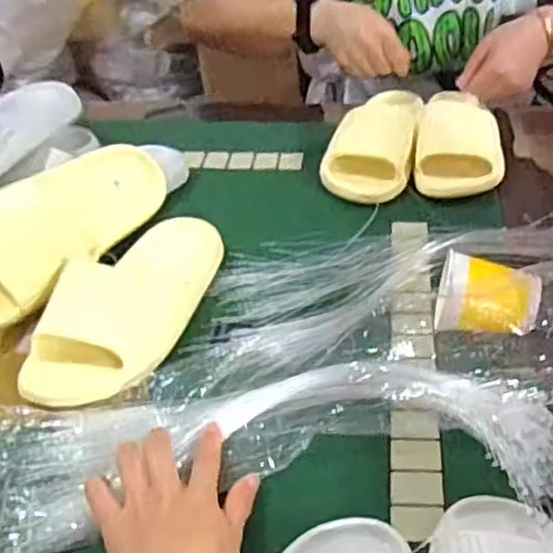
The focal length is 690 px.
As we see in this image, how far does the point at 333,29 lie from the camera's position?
3.128 ft

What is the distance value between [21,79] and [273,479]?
83.48 inches

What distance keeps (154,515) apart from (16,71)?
2103 millimetres

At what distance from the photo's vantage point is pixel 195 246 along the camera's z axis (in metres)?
0.68

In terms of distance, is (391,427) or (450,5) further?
(450,5)

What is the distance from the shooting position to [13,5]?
2.28 m

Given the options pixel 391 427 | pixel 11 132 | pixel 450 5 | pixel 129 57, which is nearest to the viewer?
pixel 391 427

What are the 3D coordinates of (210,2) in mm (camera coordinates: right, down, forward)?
(-87, -385, 1077)

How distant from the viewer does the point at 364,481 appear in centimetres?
48.7

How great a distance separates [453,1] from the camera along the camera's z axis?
3.149ft

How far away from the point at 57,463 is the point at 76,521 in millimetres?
53

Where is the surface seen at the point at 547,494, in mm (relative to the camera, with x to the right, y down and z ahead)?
(188, 151, 444)

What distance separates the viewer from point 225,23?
108.8cm

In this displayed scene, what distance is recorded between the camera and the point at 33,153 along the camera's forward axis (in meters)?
0.75

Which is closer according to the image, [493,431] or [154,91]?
[493,431]

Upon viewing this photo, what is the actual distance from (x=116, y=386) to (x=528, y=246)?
1.373ft

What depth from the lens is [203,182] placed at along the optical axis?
34.53 inches

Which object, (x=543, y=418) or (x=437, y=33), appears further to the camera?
(x=437, y=33)

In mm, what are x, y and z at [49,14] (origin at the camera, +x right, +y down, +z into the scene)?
(-678, -782, 2369)

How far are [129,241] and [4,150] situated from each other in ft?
0.51

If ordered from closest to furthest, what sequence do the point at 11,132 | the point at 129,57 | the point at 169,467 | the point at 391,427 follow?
the point at 169,467 → the point at 391,427 → the point at 11,132 → the point at 129,57

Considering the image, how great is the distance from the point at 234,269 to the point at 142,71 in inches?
80.92

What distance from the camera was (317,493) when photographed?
1.592ft
